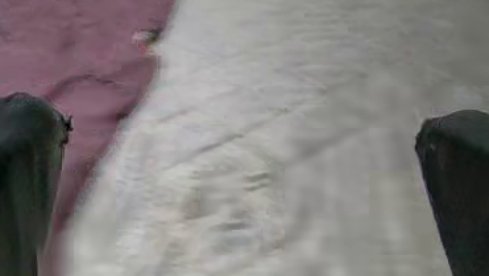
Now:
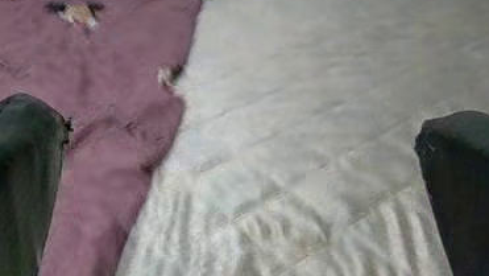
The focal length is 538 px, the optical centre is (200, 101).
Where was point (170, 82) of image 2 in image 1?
[147, 45]
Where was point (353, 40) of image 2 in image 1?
[326, 8]
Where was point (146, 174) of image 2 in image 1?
[116, 121]
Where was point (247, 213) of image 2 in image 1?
[204, 153]
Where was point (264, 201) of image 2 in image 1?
[221, 144]
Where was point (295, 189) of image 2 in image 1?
[252, 134]
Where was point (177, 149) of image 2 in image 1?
[146, 101]
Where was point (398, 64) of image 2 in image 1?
[365, 29]
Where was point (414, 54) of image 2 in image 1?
[381, 21]
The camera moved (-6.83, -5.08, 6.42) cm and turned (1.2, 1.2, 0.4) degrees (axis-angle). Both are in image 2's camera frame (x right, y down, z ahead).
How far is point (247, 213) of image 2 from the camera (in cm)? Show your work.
Same point in image 1: (204, 153)
Lens distortion: small
Without the rotation = (204, 153) rotated by (-1.2, -1.2, -0.4) degrees = (193, 164)
Disparity in x = 193 - 247 = -54 px
Pixels from centre = 193 - 200 = -7 px
Depth = (focal length × move right - pixels from centre × move ahead) / disparity = (538 × (-6.83) - (-7) × 6.42) / (-54) = (-3674.54 - (-44.94)) / (-54) = -3629.6 / (-54) = 67.2 cm
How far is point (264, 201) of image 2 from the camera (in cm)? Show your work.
Same point in image 1: (221, 144)
Lens distortion: small
Without the rotation = (221, 144) rotated by (-1.2, -1.2, -0.4) degrees = (210, 155)
Disparity in x = 210 - 264 = -54 px
Pixels from centre = 210 - 200 = 10 px
Depth = (focal length × move right - pixels from centre × move ahead) / disparity = (538 × (-6.83) - 10 × 6.42) / (-54) = (-3674.54 - 64.2) / (-54) = -3738.74 / (-54) = 69.2 cm
